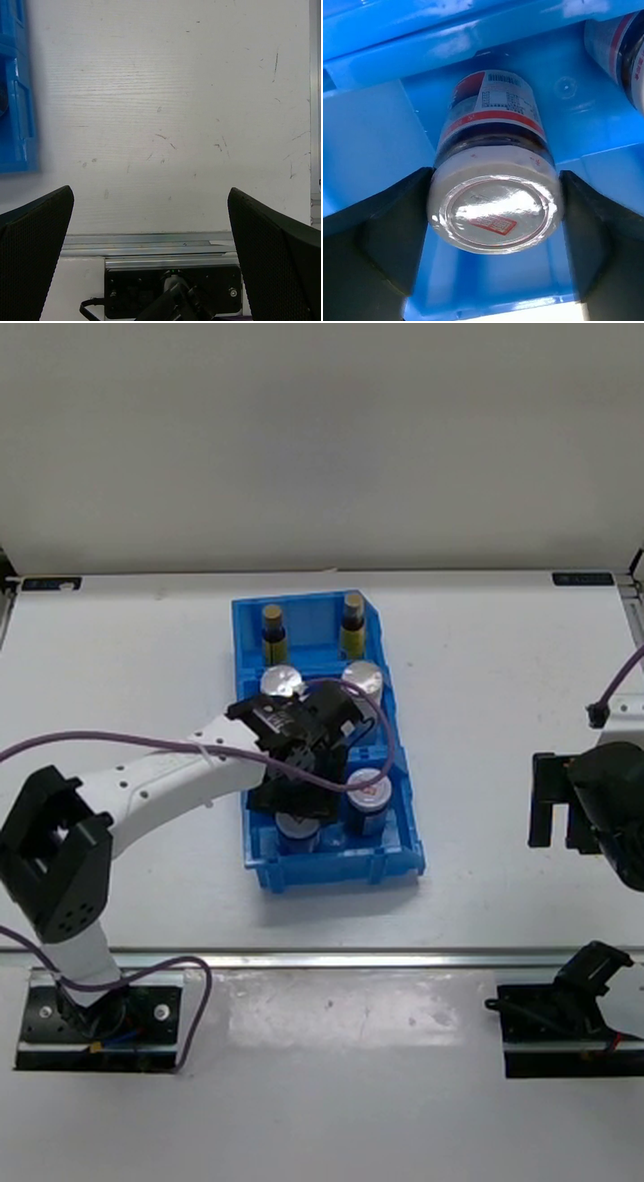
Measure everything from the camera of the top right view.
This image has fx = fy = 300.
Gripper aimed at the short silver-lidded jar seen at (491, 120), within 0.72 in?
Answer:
no
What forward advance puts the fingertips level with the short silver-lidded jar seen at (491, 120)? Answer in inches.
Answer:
0.3 in
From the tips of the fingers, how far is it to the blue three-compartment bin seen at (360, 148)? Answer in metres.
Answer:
0.069 m
